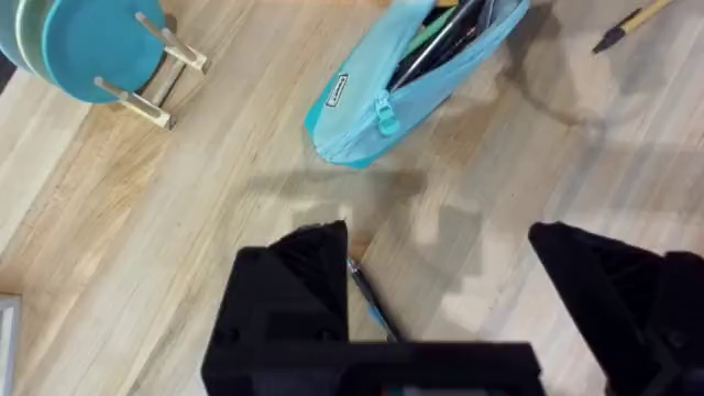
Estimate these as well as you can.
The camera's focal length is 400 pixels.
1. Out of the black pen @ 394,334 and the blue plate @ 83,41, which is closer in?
the blue plate
